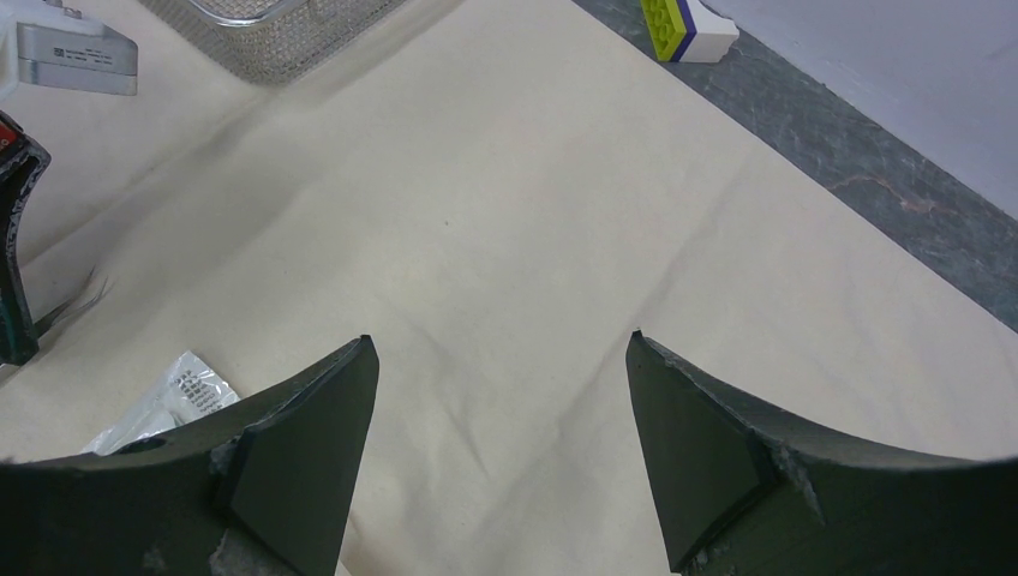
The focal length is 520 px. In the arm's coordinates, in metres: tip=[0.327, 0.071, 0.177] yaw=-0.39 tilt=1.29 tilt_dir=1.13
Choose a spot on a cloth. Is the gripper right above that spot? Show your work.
Cloth: pixel (485, 201)
Where the gripper would land: (449, 425)
Error right in the image ≈ 0.017 m
Error up in the image ≈ 0.151 m
Image right, in the arm's axes = (cos(yaw), sin(yaw)) = (cos(-0.39), sin(-0.39)) = (0.925, -0.380)
Image up, in the arm's axes = (-sin(yaw), cos(yaw)) = (0.380, 0.925)
Move = error right × image right + error up × image up = 0.017 × (0.925, -0.380) + 0.151 × (0.380, 0.925) = (0.073, 0.133) m
New position = tip + move = (0.327, 0.071) + (0.073, 0.133) = (0.400, 0.204) m
Distance to move = √(0.073² + 0.133²) = 0.152 m
Lined up (within 0.02 m)? 0.152 ≥ 0.02, so no
